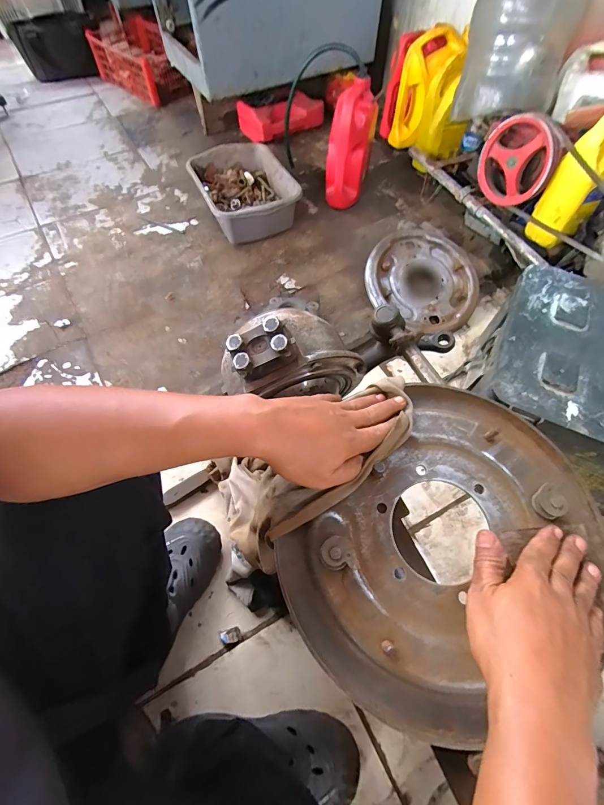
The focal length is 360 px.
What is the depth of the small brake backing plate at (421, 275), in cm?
92.1
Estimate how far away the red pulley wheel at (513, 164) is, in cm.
86.5
